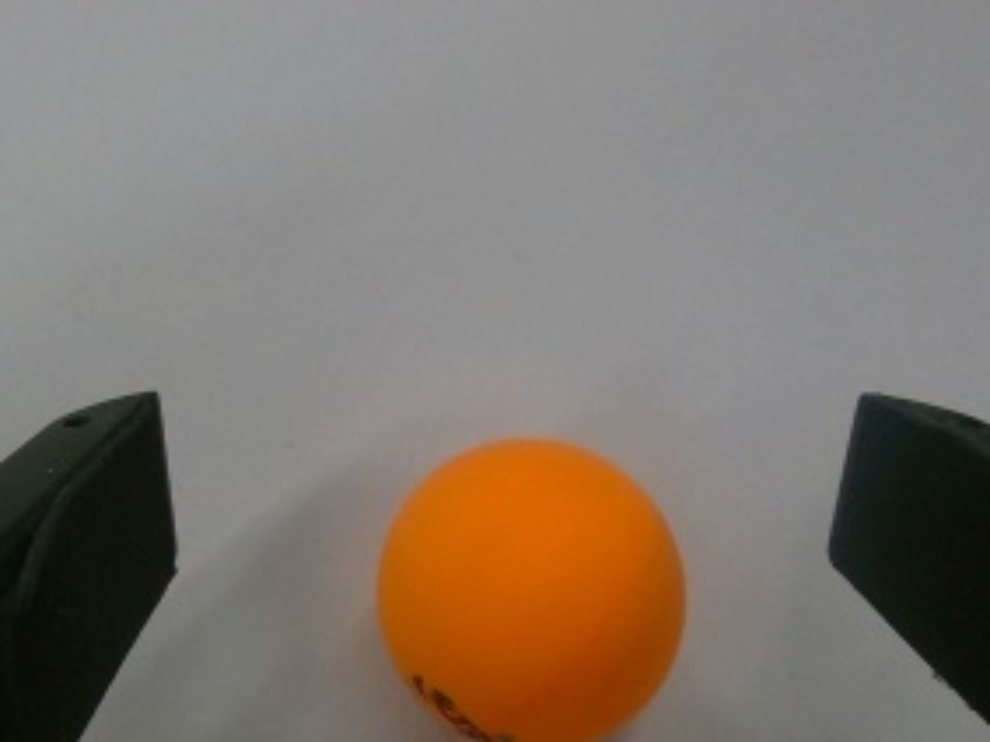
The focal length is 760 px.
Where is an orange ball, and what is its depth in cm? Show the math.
Location: (533, 593)
Edges: (422, 483), (645, 706)
Size in the image = sqrt((645 - 422)^2 + (706 - 483)^2) = 315 px
Actual size ≈ 3.8 cm
Depth = focal length * actual size / size in the image = 760 * 3.8 / 315 = 9.2 cm
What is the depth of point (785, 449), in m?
0.137
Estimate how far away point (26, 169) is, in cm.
15.7
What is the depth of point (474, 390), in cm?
13.9
